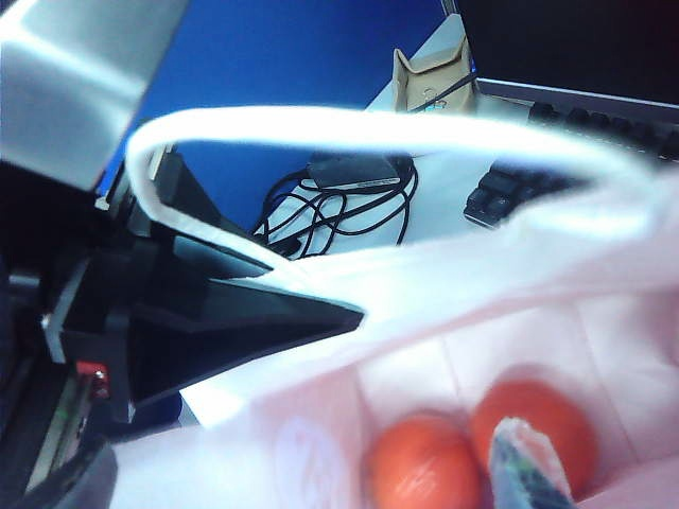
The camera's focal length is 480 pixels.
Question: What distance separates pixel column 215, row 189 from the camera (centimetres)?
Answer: approx. 57.3 cm

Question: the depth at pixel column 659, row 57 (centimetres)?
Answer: approx. 27.9 cm

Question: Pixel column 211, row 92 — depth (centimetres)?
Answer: approx. 51.1 cm

